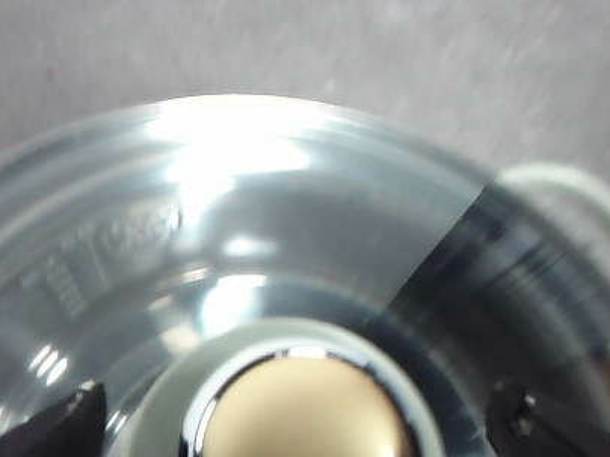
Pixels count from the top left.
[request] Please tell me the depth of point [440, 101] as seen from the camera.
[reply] about 40.7 centimetres
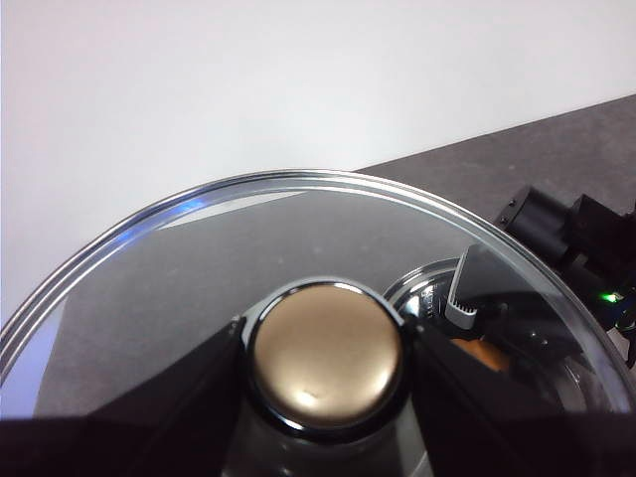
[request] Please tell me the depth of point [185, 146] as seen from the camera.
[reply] about 80.7 centimetres
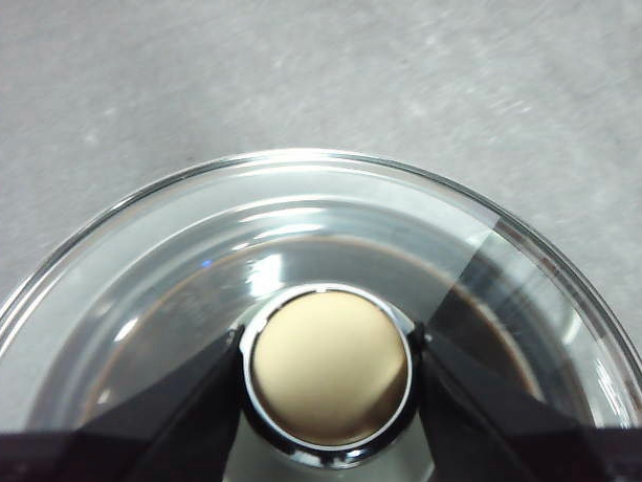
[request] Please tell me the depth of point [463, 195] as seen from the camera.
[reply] about 18.9 centimetres
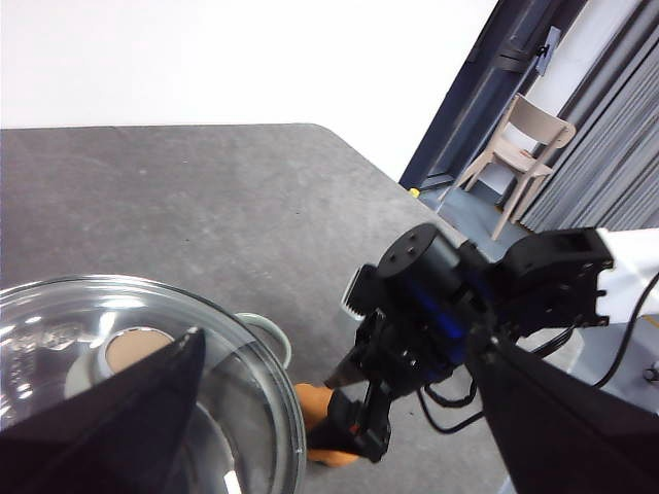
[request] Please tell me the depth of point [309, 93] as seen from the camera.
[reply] about 109.3 centimetres
